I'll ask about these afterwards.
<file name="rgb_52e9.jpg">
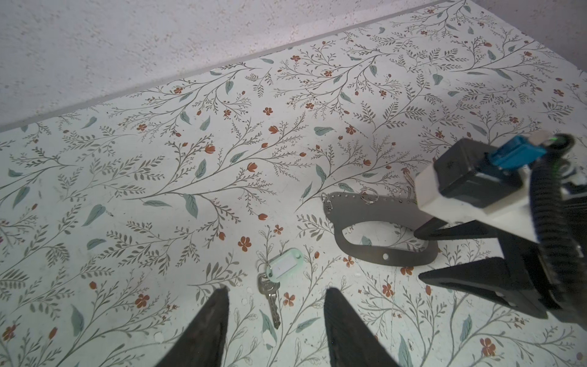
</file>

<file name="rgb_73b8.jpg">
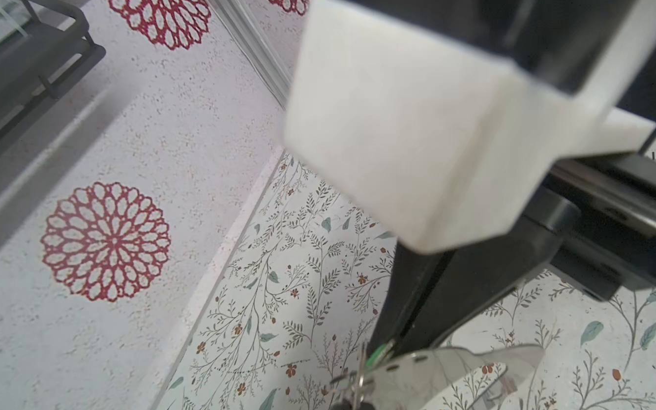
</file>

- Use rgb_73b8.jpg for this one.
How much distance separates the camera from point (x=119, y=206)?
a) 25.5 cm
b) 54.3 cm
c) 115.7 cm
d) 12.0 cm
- b
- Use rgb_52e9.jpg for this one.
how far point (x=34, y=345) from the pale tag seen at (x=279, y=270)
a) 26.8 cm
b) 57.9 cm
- a
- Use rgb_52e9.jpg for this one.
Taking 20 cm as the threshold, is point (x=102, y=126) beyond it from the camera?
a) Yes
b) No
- a
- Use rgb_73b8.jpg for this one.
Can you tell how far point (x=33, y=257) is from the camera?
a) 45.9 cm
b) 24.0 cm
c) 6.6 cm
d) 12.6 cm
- a
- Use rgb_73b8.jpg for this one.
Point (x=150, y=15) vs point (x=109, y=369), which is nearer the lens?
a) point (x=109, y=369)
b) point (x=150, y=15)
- a
